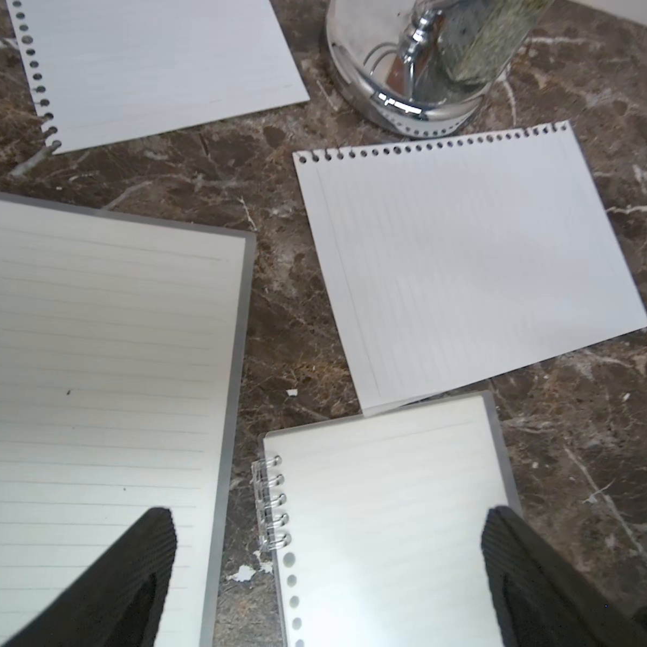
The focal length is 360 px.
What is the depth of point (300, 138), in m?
0.26
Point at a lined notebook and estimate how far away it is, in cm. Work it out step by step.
Pixel: (133, 68)
Opposite edges: (27, 78), (278, 25)
Span in the image = sqrt((278 - 27)^2 + (78 - 25)^2) = 257 px
Actual span: about 17.6 cm
Distance from the camera = focal length * actual span / span in the image = 360 * 17.6 / 257 = 24.7 cm
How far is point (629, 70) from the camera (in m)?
0.36
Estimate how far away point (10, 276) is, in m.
0.20
